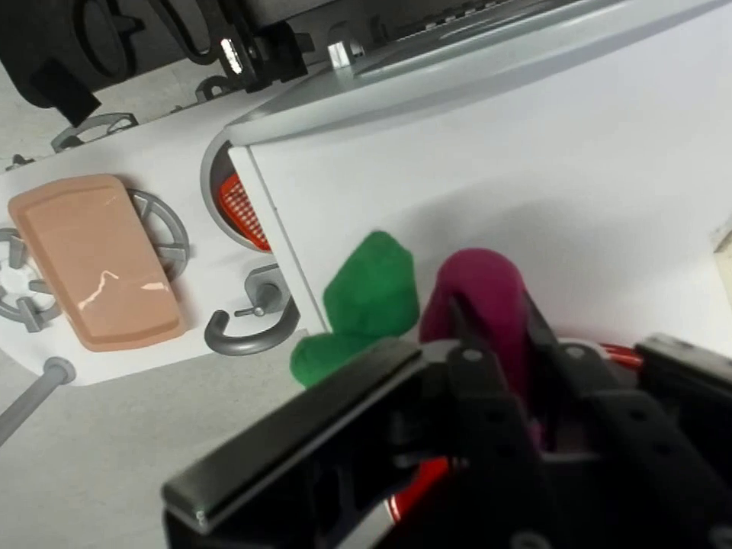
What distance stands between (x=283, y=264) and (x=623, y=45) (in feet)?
0.57

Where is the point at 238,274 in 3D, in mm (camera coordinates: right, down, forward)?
(-160, 0, 714)

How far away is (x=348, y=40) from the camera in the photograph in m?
0.40

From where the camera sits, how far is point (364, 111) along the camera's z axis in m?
0.20

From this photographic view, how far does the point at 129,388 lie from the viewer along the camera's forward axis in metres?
1.39

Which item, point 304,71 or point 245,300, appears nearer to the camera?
point 304,71

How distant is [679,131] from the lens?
0.735 feet

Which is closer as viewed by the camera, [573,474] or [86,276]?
[573,474]

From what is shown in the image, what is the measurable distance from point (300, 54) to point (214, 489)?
1.328ft

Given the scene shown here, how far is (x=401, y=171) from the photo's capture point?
246mm

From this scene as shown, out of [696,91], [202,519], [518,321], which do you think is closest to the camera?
[202,519]

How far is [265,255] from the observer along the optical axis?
70.1cm

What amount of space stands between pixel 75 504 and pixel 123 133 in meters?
1.30

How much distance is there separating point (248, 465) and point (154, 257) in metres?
0.65

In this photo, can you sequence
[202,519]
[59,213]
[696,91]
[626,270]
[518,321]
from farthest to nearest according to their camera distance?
1. [59,213]
2. [626,270]
3. [696,91]
4. [518,321]
5. [202,519]

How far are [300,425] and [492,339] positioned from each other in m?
0.07

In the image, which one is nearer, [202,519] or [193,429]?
[202,519]

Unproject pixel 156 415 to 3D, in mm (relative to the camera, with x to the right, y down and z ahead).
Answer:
(-512, 346, 1408)

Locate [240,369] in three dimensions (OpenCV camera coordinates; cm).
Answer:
(-29.1, 22.1, 132.2)

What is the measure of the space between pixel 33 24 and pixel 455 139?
0.974 ft

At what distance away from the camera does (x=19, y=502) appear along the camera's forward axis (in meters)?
1.58

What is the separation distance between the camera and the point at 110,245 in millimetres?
691

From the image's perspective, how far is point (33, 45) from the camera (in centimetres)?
37.2
